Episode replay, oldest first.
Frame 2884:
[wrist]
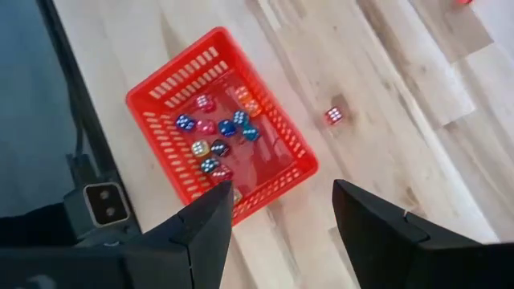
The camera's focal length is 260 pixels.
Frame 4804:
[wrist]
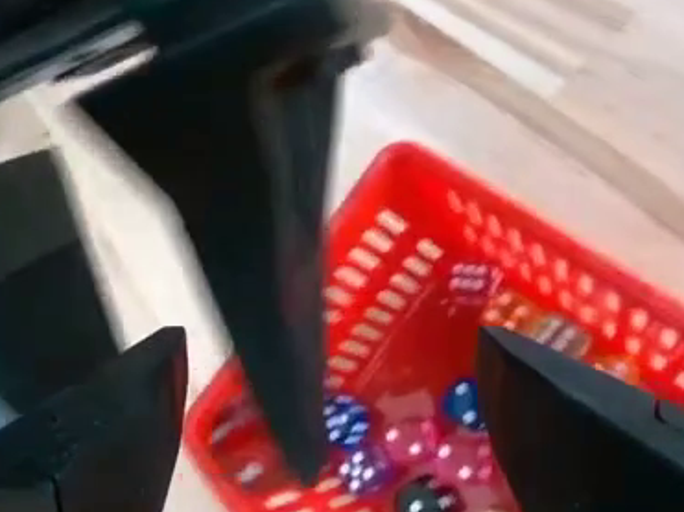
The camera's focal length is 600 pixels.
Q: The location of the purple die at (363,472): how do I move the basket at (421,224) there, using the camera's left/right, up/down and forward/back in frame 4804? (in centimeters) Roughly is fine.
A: 2 left, 8 down, 0 forward
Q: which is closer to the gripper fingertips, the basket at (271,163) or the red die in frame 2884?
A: basket
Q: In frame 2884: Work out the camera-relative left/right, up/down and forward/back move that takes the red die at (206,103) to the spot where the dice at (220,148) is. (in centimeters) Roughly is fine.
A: 2 right, 5 down, 1 back
